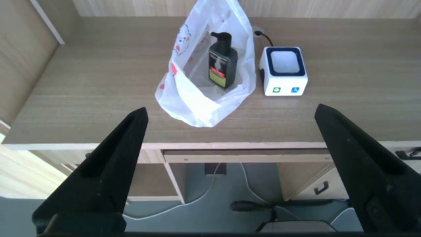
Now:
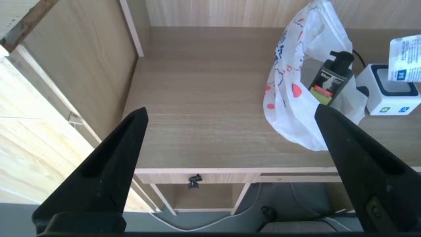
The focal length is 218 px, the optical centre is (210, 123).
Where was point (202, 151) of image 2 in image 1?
[94, 128]
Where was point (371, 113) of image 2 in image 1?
[266, 94]
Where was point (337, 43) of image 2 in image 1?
[240, 27]
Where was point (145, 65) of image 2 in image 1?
[64, 52]
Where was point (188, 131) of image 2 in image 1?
[87, 111]
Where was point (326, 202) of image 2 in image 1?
[276, 189]
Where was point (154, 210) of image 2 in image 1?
hidden
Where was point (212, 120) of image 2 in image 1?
[113, 100]
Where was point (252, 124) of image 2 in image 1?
[149, 104]
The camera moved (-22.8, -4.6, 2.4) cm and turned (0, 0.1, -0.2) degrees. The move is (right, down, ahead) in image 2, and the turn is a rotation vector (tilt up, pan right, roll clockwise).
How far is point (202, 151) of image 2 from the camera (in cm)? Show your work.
In image 1: (94, 128)
Lens distortion: small
Corrected for the turn = (94, 128) rotated by (0, -0.1, 0.2) degrees = (93, 128)
Parallax in x = 93 - 202 = -109 px
Pixels from centre = 93 - 210 = -117 px
Depth = (focal length * move right - pixels from centre * move ahead) / parallax = (218 * (-22.8) - (-117) * 2.4) / (-109) = (-4970.4 - (-280.8)) / (-109) = -4689.6 / (-109) = 43.0 cm
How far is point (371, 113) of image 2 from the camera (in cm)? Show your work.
In image 1: (266, 94)
Lens distortion: small
Corrected for the turn = (266, 94) rotated by (0, -0.1, 0.2) degrees = (266, 94)
Parallax in x = 266 - 371 = -105 px
Pixels from centre = 266 - 210 = 56 px
Depth = (focal length * move right - pixels from centre * move ahead) / parallax = (218 * (-22.8) - 56 * 2.4) / (-105) = (-4970.4 - 134.4) / (-105) = -5104.8 / (-105) = 48.6 cm
